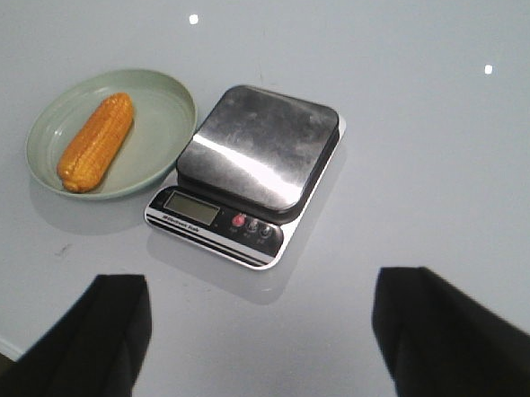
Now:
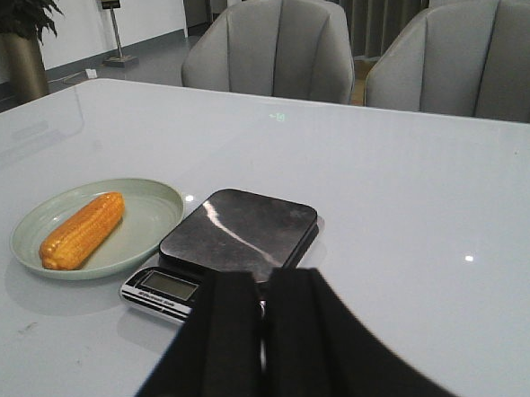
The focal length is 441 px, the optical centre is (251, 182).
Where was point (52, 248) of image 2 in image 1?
[69, 170]
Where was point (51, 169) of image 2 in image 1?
[46, 52]
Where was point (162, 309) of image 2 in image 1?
[187, 235]
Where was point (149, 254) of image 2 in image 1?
[167, 171]
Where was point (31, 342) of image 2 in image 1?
[70, 264]
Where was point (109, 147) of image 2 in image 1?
[103, 18]
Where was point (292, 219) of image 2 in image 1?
[312, 126]
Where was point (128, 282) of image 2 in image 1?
[150, 204]
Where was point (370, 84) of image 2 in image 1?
out of view
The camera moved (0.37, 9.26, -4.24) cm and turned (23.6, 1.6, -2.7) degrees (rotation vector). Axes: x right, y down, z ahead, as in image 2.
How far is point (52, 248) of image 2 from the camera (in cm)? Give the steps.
In image 1: (69, 170)
Lens distortion: small
Without the rotation = (69, 170) rotated by (-23.6, -1.6, 2.7) degrees = (36, 351)
Parallax in y = 351 - 248 = 103 px
Pixels from centre = 351 - 182 = 169 px
Depth = (focal length * move down - pixels from centre * move ahead) / parallax = (441 * 9.26 - 169 * (-4.24)) / 103 = (4083.66 - (-716.56)) / 103 = 4800.22 / 103 = 46.6 cm
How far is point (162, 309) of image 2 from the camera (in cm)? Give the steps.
In image 1: (187, 235)
Lens distortion: small
Without the rotation = (187, 235) rotated by (-23.6, -1.6, 2.7) degrees = (156, 438)
Parallax in y = 438 - 309 = 129 px
Pixels from centre = 438 - 182 = 256 px
Depth = (focal length * move down - pixels from centre * move ahead) / parallax = (441 * 9.26 - 256 * (-4.24)) / 129 = (4083.66 - (-1085.44)) / 129 = 5169.1 / 129 = 40.1 cm
